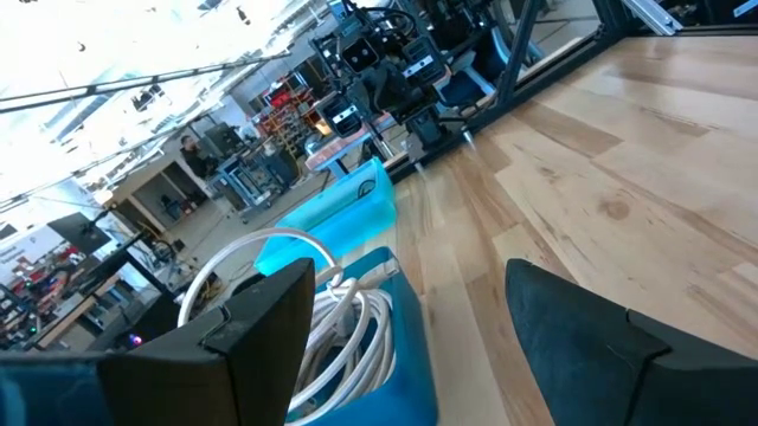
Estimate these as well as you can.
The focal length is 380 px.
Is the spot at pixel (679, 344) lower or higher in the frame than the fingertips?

lower

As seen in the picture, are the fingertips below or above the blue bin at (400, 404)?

above

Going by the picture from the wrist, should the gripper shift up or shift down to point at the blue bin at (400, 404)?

down

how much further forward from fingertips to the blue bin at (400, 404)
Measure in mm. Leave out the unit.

102

